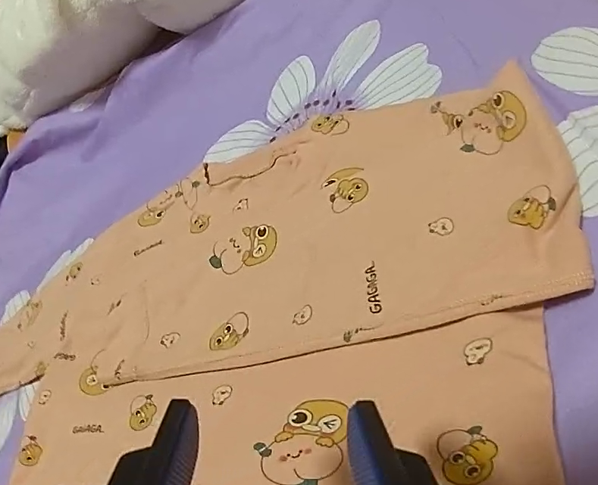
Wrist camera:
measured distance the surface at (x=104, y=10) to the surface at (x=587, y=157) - 48.9 centimetres.
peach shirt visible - Yes.
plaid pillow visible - No.
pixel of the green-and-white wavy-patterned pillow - No green-and-white wavy-patterned pillow in this image.
